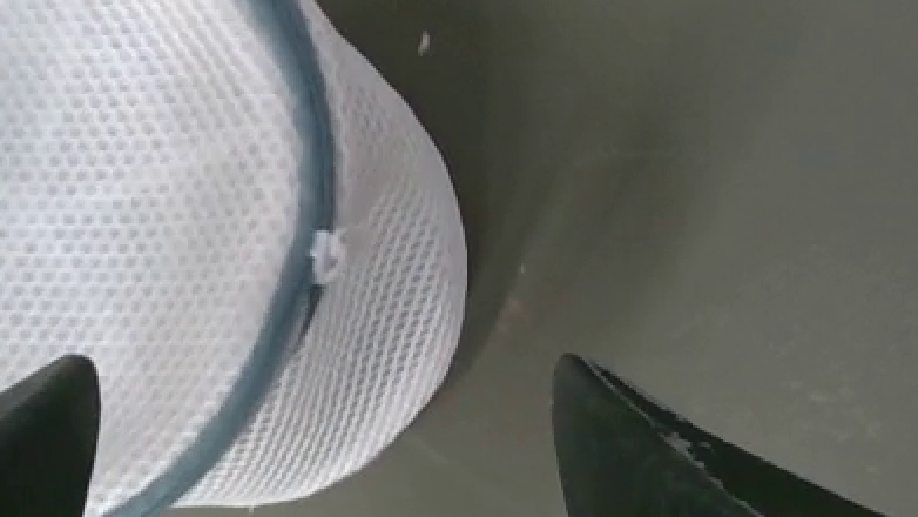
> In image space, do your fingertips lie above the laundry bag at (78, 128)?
No.
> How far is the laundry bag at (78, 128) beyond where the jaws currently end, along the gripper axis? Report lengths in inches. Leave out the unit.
3.0
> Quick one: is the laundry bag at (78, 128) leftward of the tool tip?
Yes.
